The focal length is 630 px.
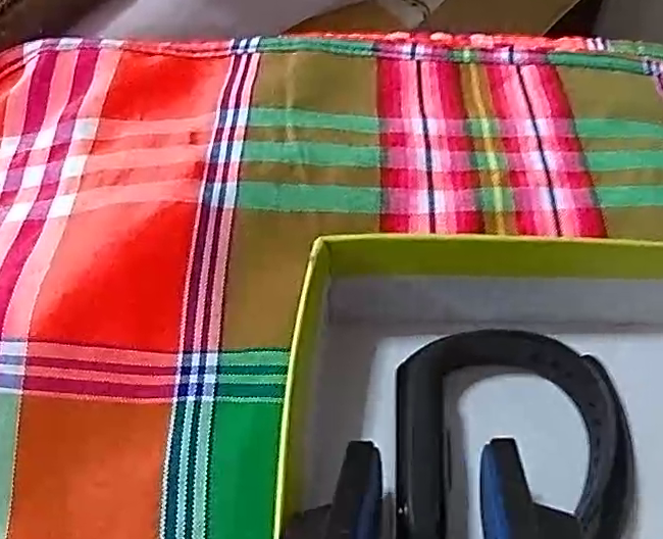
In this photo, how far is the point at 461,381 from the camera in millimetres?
149

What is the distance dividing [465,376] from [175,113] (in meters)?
0.125

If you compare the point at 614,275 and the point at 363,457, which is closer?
the point at 363,457

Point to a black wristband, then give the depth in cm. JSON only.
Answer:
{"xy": [601, 413], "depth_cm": 13.0}

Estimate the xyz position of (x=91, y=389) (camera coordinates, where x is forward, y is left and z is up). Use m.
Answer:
(0.148, 0.061, -0.029)

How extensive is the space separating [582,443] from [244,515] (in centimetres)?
8.2

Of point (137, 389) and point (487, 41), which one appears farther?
point (487, 41)

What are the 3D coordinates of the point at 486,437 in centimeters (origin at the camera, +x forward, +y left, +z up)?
(14.1, -3.6, -4.0)

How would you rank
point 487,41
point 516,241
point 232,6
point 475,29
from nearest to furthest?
point 516,241, point 487,41, point 232,6, point 475,29

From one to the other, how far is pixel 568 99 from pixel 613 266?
9.1cm

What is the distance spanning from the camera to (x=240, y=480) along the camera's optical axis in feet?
0.452

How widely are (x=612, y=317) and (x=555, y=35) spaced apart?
0.687m

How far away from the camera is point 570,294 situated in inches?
5.71

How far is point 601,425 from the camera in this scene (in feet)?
0.423

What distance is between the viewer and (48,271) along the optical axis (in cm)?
16.4

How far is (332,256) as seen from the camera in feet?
0.458

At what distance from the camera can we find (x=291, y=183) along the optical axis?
0.182 metres

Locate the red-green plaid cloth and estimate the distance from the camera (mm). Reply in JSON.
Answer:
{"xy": [50, 311], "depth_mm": 157}

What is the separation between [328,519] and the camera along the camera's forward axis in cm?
9.5
